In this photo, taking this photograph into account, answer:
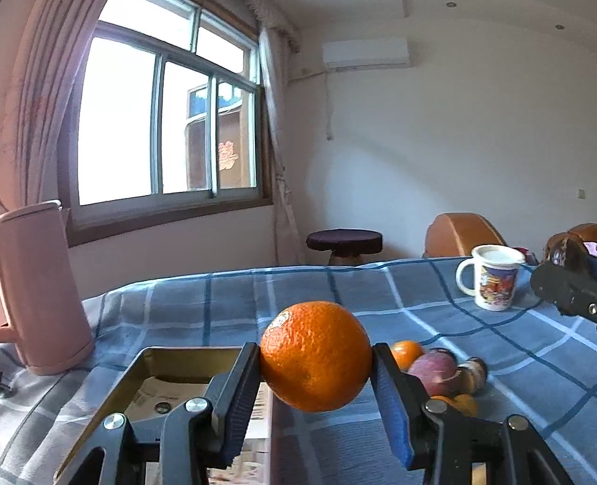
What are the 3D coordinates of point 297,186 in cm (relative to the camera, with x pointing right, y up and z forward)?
(-1.2, 55.1, 281.4)

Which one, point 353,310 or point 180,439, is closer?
point 180,439

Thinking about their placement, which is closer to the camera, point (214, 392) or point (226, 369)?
point (214, 392)

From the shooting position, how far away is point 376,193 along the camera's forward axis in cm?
255.2

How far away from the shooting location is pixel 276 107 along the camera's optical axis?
91.04 inches

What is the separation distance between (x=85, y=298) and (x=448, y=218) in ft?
6.011

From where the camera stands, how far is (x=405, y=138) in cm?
235.8

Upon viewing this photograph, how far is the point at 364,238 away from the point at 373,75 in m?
1.568

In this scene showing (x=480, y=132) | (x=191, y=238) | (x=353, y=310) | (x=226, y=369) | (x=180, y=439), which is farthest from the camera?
(x=480, y=132)

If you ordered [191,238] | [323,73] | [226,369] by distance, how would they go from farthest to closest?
[323,73]
[191,238]
[226,369]

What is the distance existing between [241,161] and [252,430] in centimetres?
234.2

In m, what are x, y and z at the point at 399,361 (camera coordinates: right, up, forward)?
(0.110, -0.128, 0.283)

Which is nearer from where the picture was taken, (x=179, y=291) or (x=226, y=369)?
(x=226, y=369)

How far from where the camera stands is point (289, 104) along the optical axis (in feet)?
8.786

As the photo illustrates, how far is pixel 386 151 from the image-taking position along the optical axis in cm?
244.3

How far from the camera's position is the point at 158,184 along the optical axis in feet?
4.708

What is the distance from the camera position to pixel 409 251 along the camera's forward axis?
2526mm

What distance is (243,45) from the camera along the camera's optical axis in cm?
216.0

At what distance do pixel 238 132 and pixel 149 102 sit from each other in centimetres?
101.6

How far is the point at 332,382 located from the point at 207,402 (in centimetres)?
4.5

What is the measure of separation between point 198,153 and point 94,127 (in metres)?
0.842

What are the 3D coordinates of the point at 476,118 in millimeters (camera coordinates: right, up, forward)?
(1554, 1166, 2064)

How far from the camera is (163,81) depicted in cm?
135.2
